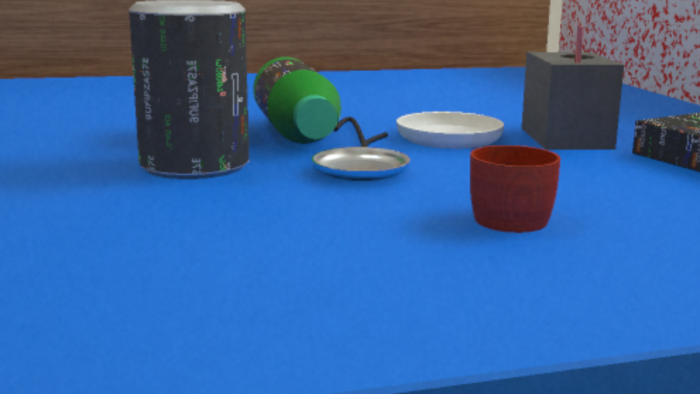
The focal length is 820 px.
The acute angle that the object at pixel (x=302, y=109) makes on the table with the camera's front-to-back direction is 14°.
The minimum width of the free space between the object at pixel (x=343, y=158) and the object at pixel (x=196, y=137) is 0.04 meters.
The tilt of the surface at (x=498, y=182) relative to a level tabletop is 88°.
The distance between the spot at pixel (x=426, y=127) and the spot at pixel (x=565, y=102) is 0.12 meters.
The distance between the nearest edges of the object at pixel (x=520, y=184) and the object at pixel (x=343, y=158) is 0.07 meters.
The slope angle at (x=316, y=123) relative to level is 90°.
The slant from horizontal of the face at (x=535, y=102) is 90°.
